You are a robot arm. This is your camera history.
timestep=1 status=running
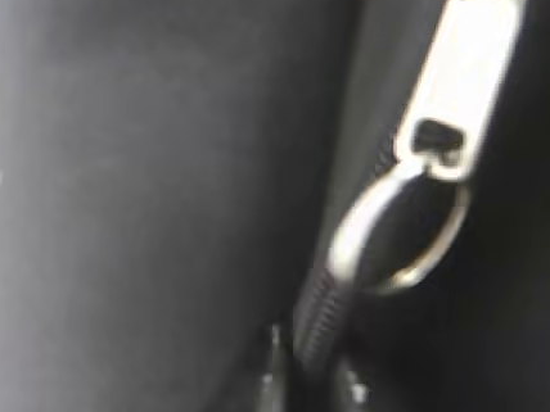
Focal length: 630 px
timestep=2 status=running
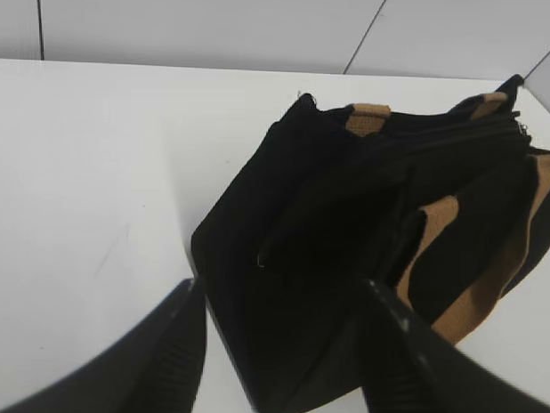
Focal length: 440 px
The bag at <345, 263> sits 22.8 cm from the camera.
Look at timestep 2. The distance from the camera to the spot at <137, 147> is 38.7 cm.
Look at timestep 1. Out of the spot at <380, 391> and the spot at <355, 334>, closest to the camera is the spot at <380, 391>.
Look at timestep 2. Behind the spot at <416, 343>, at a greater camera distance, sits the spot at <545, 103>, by 70.7 cm.
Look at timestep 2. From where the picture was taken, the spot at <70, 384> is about 7.1 cm away.
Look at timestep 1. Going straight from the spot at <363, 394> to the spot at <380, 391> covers 0.3 cm.
